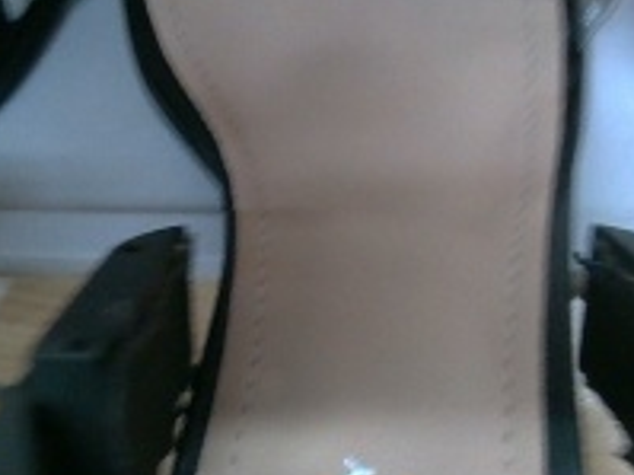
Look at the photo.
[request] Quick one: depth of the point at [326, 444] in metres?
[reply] 0.092
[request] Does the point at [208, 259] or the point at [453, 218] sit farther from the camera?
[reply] point at [208, 259]
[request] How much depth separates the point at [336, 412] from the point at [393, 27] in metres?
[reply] 0.026
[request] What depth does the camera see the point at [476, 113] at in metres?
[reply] 0.112
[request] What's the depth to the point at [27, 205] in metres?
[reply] 0.137
